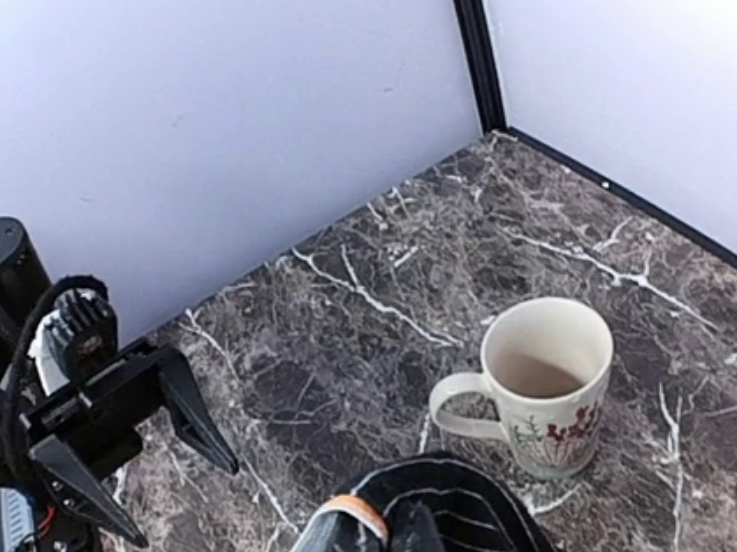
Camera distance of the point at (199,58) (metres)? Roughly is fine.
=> 0.66m.
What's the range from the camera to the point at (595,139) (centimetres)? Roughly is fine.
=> 73cm.
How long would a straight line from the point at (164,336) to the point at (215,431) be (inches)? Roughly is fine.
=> 17in.
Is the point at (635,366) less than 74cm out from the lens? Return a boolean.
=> True
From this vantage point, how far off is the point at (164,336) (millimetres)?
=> 740mm.
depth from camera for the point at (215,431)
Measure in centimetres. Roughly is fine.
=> 33cm.
